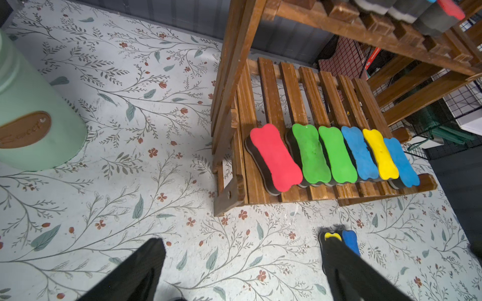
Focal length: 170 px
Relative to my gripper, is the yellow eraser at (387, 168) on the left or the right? right
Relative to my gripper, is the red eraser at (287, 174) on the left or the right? right
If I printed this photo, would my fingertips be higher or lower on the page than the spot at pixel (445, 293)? higher
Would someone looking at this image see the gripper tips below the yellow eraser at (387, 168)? yes
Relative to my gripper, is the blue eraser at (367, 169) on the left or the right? right
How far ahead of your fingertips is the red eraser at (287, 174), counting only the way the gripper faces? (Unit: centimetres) approx. 7.6 centimetres
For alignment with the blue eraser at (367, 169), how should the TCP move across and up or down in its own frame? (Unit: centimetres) right by 15.3 centimetres and down by 2.4 centimetres
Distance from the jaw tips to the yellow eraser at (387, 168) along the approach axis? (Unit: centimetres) approx. 11.8 centimetres
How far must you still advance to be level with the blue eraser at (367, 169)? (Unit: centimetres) approx. 10.9 centimetres
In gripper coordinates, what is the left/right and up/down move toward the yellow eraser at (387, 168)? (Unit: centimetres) right by 18.6 centimetres and down by 2.8 centimetres
